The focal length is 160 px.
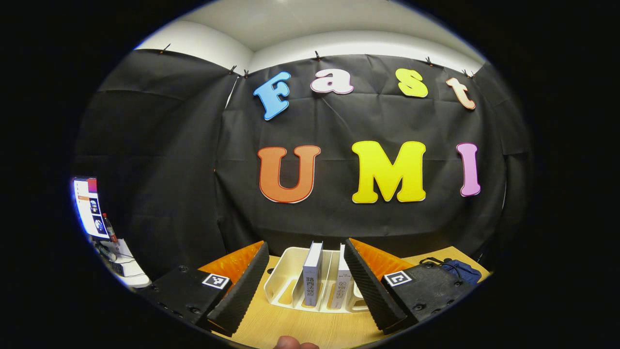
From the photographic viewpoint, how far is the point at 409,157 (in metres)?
0.52

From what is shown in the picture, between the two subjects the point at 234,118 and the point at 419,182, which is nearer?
the point at 419,182

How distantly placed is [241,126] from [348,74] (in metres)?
0.64

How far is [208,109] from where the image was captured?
61.1 centimetres

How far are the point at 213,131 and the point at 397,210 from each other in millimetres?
960

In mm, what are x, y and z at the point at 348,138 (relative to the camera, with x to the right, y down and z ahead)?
(160, -172, 587)

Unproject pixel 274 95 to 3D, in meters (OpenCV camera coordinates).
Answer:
(-0.183, -0.485, 0.694)

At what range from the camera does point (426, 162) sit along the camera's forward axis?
1.626ft

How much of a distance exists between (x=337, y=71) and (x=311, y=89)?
0.21 meters

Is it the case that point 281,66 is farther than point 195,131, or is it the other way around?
point 281,66

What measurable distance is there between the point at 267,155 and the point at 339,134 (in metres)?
0.32

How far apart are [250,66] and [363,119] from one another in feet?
3.14

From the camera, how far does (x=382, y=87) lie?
0.56 metres

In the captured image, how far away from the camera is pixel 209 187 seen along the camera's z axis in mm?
630

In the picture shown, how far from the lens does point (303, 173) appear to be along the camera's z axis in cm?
61.4

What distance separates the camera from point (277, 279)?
1.222 ft

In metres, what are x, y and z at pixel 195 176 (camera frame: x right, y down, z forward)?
(-0.529, 0.002, 0.573)

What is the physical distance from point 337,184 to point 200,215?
652mm

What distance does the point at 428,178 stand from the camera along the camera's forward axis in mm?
487

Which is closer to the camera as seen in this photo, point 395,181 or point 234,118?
point 395,181

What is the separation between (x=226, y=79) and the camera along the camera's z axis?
0.68m
